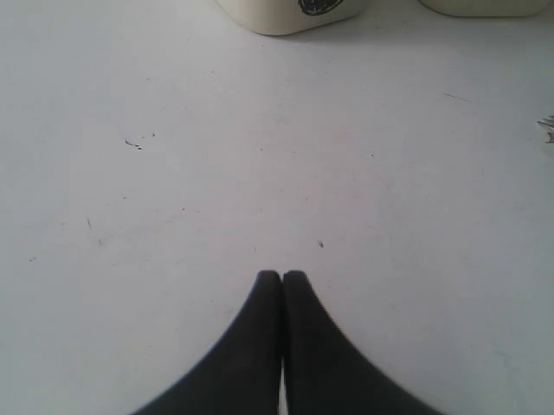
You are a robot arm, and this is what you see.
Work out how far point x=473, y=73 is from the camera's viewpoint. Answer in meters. 0.402 meters.
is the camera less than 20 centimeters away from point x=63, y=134 Nope.
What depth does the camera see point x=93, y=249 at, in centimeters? 23.3 centimeters.
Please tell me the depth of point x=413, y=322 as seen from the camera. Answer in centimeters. 22.2 centimeters.
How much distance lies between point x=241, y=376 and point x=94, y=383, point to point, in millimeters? 148 millimeters.
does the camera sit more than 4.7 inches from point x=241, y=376 Nope.
